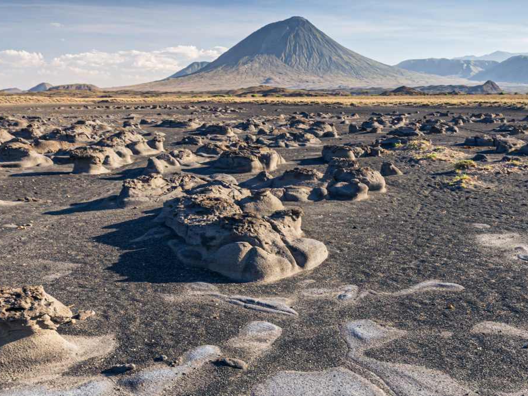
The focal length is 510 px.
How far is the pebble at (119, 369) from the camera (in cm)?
447.7
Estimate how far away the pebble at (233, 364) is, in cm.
459.0
